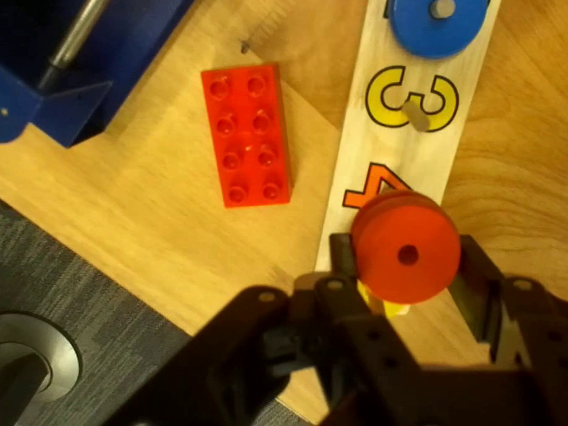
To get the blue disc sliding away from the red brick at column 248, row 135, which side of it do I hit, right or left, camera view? left
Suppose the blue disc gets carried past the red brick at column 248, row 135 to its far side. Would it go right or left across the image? left
